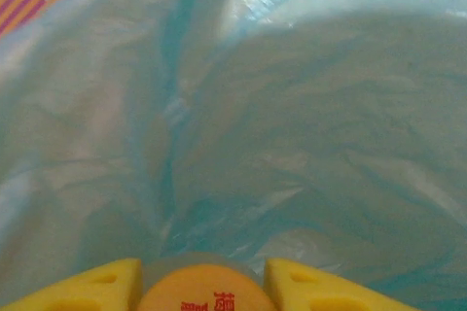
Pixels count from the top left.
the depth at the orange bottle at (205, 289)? Roughly 0.072 metres
